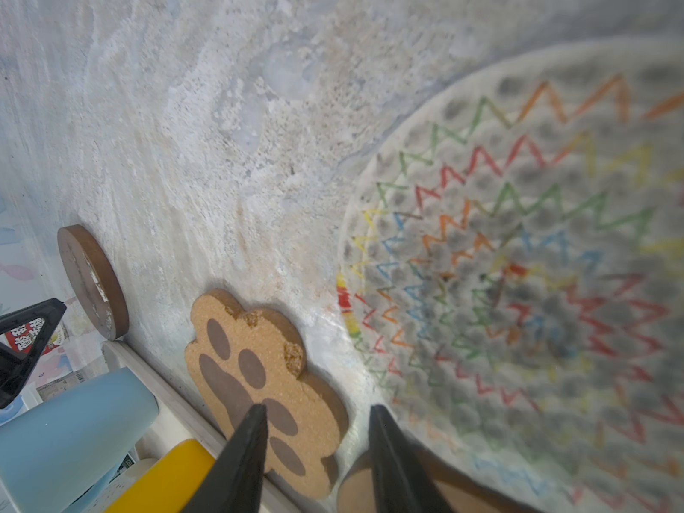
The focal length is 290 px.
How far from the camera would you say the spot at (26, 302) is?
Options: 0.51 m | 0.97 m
0.51 m
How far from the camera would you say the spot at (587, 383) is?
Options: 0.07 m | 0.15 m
0.07 m
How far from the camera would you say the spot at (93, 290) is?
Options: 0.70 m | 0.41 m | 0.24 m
0.24 m
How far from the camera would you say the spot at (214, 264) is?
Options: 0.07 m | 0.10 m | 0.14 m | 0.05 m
0.14 m
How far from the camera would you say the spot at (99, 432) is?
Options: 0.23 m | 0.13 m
0.23 m
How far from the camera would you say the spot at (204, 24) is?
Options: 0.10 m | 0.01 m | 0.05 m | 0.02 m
0.10 m
